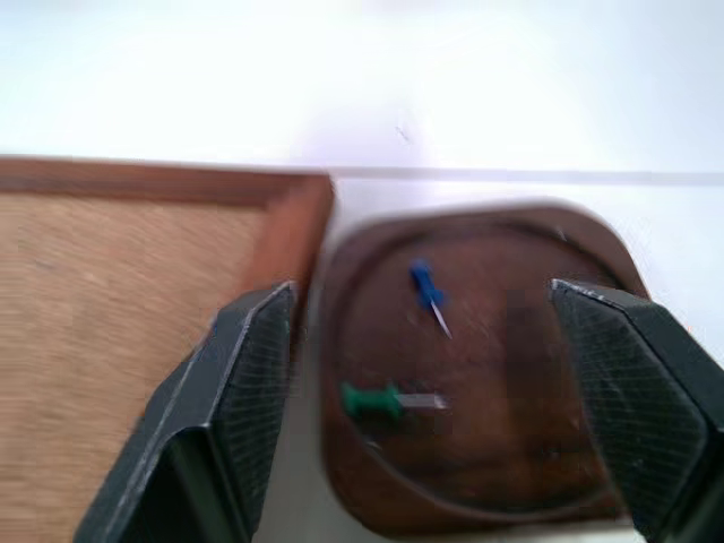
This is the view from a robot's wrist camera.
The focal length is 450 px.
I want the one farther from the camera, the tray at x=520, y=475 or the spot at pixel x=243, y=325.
The tray at x=520, y=475.

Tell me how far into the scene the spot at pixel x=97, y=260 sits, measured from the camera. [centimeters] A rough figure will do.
About 15 centimeters.

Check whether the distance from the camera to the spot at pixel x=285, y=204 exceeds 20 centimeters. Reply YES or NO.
NO.

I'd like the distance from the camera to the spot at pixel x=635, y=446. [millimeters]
About 69 millimeters.

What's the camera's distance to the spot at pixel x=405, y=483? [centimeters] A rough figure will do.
About 10 centimeters.

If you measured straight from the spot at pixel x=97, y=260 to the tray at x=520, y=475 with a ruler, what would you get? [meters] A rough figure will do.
About 0.14 meters.

